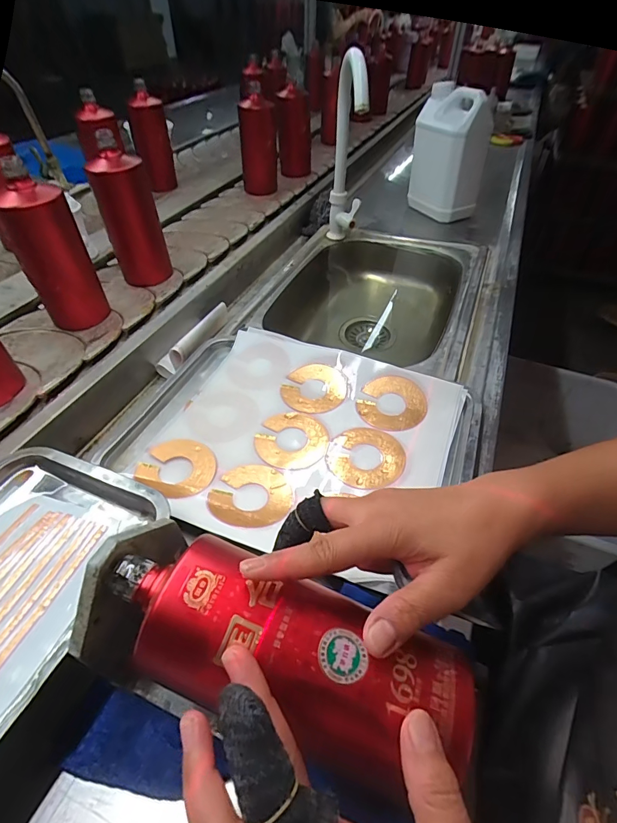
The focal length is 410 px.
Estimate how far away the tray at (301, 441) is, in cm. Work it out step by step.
Edge pixels: (154, 401), (442, 484)
Actual size ≈ 34.2 cm
Apparent size = √((442 − 154)² + (484 − 401)²) = 300 px
Distance from the camera = focal length × actual size ÷ apparent size = 410 × 34.2 ÷ 300 = 46.7 cm
